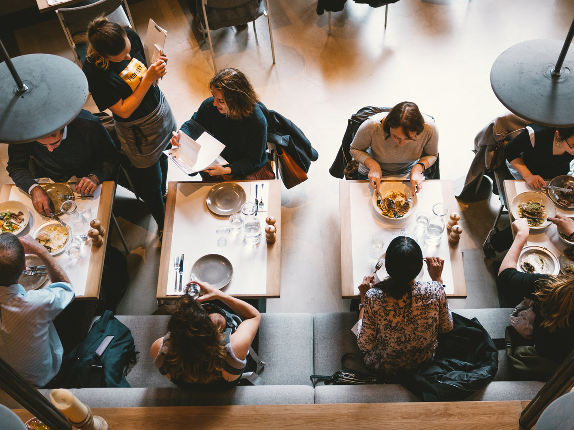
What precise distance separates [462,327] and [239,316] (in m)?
1.27

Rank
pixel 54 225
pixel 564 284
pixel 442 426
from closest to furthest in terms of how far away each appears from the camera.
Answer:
pixel 442 426 < pixel 564 284 < pixel 54 225

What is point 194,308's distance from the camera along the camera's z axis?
1.95 m

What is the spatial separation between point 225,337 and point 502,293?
225 cm

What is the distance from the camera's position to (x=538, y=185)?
113 inches

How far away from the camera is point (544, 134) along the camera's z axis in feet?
9.63

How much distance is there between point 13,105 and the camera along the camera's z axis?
1586 mm

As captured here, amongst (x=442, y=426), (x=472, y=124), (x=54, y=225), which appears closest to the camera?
(x=442, y=426)

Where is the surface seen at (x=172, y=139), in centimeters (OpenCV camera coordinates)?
(-78, -52, 303)

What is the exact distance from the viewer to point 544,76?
5.43 ft

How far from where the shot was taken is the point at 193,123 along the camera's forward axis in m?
3.14

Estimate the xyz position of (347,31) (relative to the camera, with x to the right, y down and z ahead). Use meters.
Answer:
(0.70, -2.12, 5.09)

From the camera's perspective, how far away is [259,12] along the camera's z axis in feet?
14.1

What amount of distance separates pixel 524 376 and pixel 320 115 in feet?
9.59

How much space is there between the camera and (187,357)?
6.54 feet

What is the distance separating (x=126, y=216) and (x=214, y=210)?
1.42 m

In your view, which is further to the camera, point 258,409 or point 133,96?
point 133,96

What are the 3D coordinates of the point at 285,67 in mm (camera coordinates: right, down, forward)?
(-19, -1600, 4793)

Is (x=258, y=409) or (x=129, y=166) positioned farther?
(x=129, y=166)

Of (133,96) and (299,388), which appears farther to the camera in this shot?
(133,96)

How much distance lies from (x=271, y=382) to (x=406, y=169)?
5.80ft

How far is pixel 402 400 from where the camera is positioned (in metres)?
2.23

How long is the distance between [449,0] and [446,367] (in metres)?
4.58
